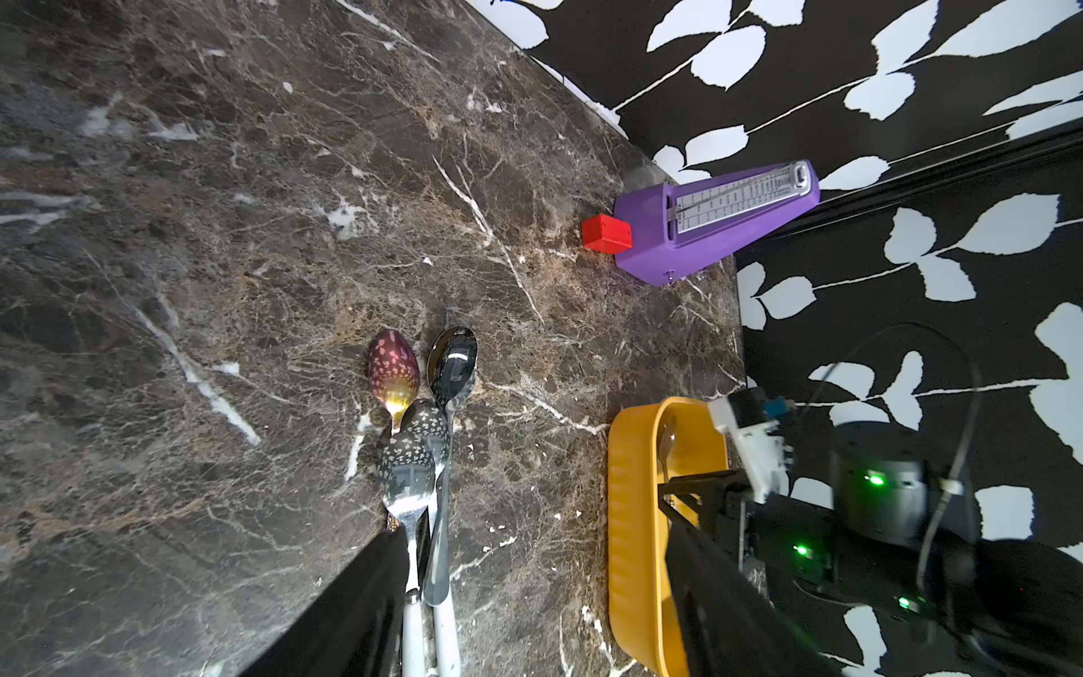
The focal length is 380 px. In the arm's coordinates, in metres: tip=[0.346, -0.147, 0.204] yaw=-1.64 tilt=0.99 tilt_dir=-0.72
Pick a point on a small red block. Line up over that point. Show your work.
Small red block: at (607, 233)
Spot straight below the gripper: (322, 482)
Gap right in the image ≈ 0.250 m
Gap up in the image ≈ 0.228 m
Image right, in the arm's axes = (cos(yaw), sin(yaw)) = (cos(-1.64), sin(-1.64)) = (-0.069, -0.998)
Image up, in the arm's axes = (-sin(yaw), cos(yaw)) = (0.998, -0.069)
Move = gap right × image right + gap up × image up = 0.250 × (-0.069, -0.998) + 0.228 × (0.998, -0.069) = (0.210, -0.265) m
New position = tip + move = (0.346, -0.147) + (0.210, -0.265) = (0.556, -0.412) m
Distance to move = √(0.210² + (-0.265)²) = 0.338 m
Lined up already (within 0.02 m)? 0.338 ≥ 0.02, so no
